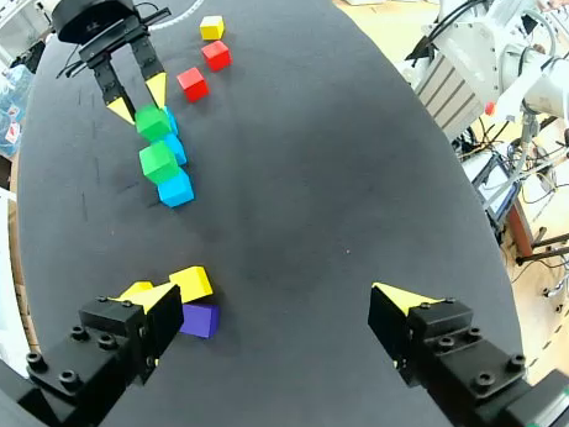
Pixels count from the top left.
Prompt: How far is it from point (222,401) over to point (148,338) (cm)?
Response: It's about 23.4 cm.

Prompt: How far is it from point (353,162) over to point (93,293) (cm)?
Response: It's about 36.5 cm.

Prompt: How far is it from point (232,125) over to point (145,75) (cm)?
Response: It's about 12.6 cm.

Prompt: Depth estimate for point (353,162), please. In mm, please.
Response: Point (353,162) sits about 294 mm away.

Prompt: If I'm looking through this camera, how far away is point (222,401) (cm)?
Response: I'd estimate 23.2 cm.

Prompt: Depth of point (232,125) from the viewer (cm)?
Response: Close to 30.5 cm.

